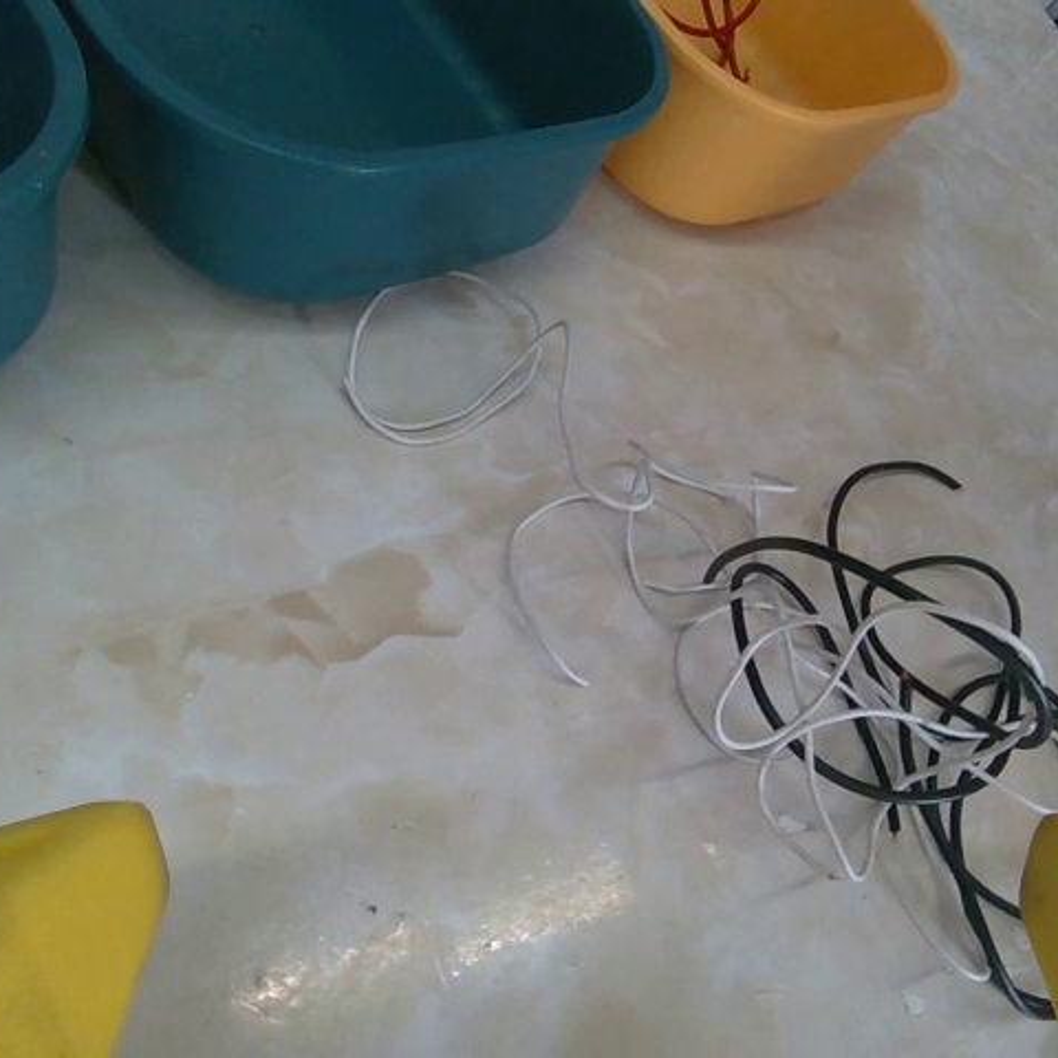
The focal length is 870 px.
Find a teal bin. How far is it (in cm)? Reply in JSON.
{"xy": [457, 93], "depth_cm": 31.2}
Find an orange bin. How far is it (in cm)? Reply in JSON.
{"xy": [845, 71], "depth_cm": 38.6}
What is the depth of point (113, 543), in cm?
19.7
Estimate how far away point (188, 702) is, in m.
0.188
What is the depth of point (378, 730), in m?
0.203
